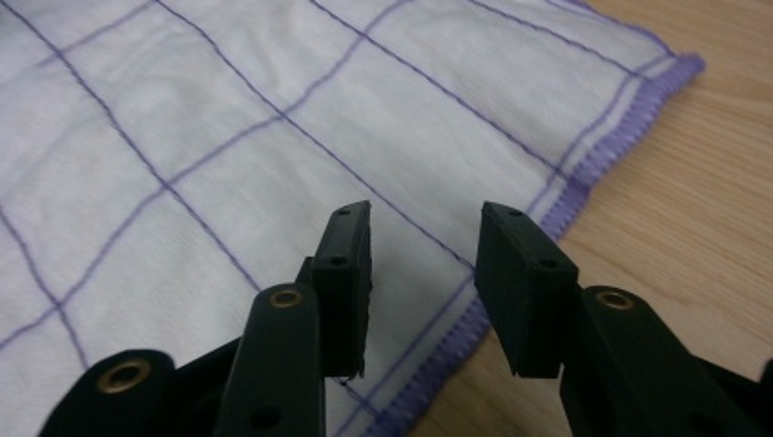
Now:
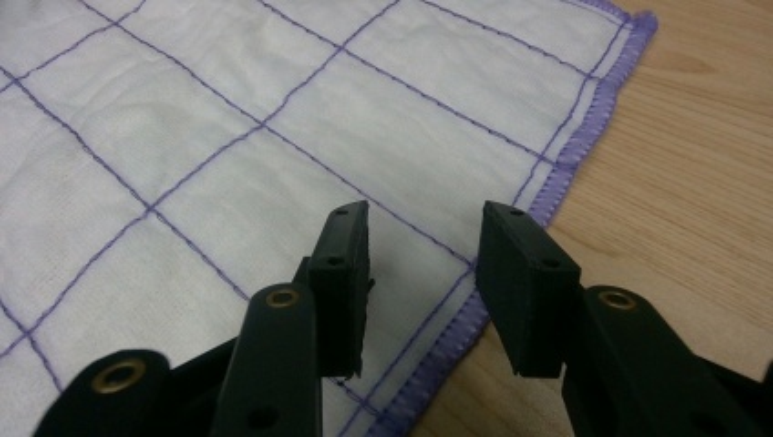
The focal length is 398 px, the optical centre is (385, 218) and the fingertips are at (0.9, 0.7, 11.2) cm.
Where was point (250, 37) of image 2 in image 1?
[277, 19]
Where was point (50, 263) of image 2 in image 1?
[77, 238]
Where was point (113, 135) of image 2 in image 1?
[136, 109]
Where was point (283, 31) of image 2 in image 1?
[309, 16]
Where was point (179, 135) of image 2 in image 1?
[200, 115]
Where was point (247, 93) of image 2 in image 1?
[269, 80]
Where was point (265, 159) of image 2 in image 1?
[283, 149]
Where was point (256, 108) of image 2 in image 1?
[277, 98]
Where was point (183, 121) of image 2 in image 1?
[205, 101]
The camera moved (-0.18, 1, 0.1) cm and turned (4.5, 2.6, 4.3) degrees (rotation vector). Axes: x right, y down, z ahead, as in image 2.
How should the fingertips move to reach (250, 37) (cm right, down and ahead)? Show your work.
Same point in image 1: (277, 19)
Lens distortion: small
Corrected for the turn = (277, 19) rotated by (-4.5, -2.6, -4.3) degrees = (248, 63)
Shift in y = 63 - 37 = 26 px
Pixels from centre = 63 - 218 = -155 px
Depth = (focal length * move down - pixels from centre * move ahead) / shift = (398 * 1 - (-155) * 0.1) / 26 = (398 - (-15.5)) / 26 = 413.5 / 26 = 15.9 cm
Right of the camera = (x - centre x) * depth / focal length = (250 - 385) * 15.9 / 398 = -5.4 cm
Down from the camera = (y - centre y) * depth / focal length = (37 - 218) * 15.9 / 398 = -7.2 cm
Offset = (right, down, depth) - fingertips = (-5.4, -7.2, 15.9) - (0.9, 0.7, 11.2) = (-6.3, -7.9, 4.7) cm
Would closing now pinch that exact spot? no
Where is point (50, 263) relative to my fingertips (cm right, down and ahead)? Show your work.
Same point in image 1: (77, 238)
Lens distortion: small
Corrected for the turn = (77, 238) rotated by (-4.5, -2.6, -4.3) degrees = (48, 296)
Shift in y = 296 - 263 = 33 px
Pixels from centre = 296 - 218 = 78 px
Depth = (focal length * move down - pixels from centre * move ahead) / shift = (398 * 1 - 78 * 0.1) / 33 = (398 - 7.8) / 33 = 390.2 / 33 = 11.8 cm
Right of the camera ≈ -10.1 cm
Down from the camera ≈ 1.4 cm
Offset = (right, down, depth) - fingertips = (-10.1, 1.4, 11.8) - (0.9, 0.7, 11.2) = (-11.0, 0.7, 0.6) cm
Would closing now pinch that exact spot? no
